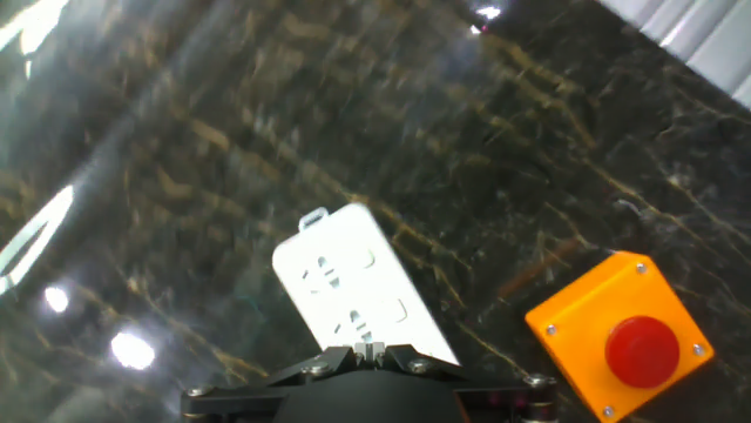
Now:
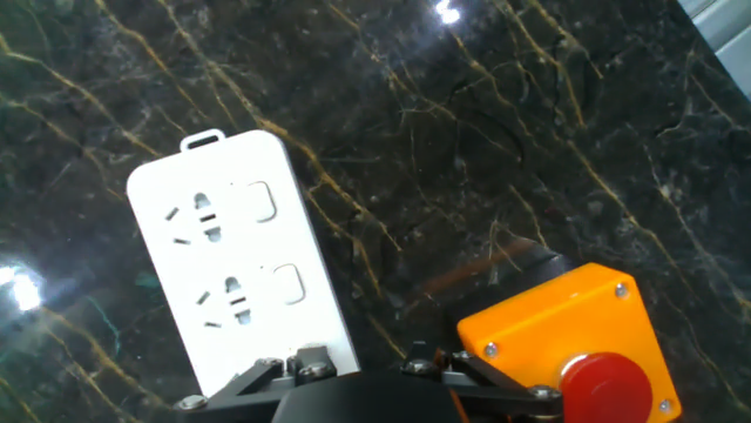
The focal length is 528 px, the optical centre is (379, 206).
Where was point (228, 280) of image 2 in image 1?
[351, 313]
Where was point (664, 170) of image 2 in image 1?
[669, 164]
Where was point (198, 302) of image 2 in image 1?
[334, 332]
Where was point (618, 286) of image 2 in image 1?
[639, 265]
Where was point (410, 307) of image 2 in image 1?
[488, 310]
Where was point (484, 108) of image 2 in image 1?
[510, 149]
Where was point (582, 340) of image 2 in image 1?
[617, 310]
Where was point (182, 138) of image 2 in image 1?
[299, 219]
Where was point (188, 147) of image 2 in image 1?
[304, 226]
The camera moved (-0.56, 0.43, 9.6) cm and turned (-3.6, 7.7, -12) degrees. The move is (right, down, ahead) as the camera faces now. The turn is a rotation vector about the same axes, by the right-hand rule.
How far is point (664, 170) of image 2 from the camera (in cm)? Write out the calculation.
Same point in image 1: (669, 164)
Lens distortion: small
With the camera's turn undone = (669, 164) rotated by (3.6, -7.7, 12) degrees = (589, 185)
Disparity in x = 589 - 664 = -75 px
Pixels from centre = 589 - 379 = 210 px
Depth = (focal length * move right - pixels from centre * move ahead) / disparity = (528 * (-0.56) - 210 * 9.6) / (-75) = (-295.68 - 2016) / (-75) = -2311.68 / (-75) = 30.8 cm
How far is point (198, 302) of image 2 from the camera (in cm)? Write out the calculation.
Same point in image 1: (334, 332)
Lens distortion: small
With the camera's turn undone = (334, 332) rotated by (3.6, -7.7, 12) degrees = (240, 281)
Disparity in x = 240 - 198 = 42 px
Pixels from centre = 240 - 379 = -139 px
Depth = (focal length * move right - pixels from centre * move ahead) / disparity = (528 * (-0.56) - (-139) * 9.6) / 42 = (-295.68 - (-1334.4)) / 42 = 1038.72 / 42 = 24.7 cm
